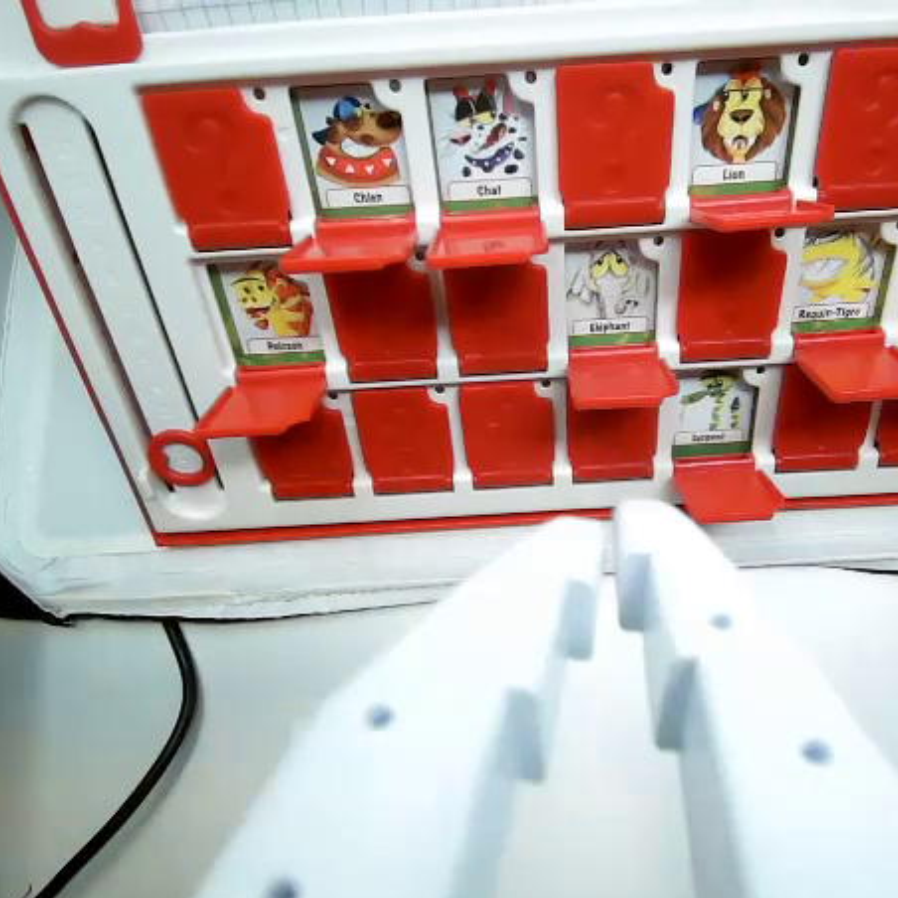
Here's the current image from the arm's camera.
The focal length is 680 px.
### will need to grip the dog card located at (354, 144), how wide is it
2.5 cm

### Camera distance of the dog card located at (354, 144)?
17.3 cm

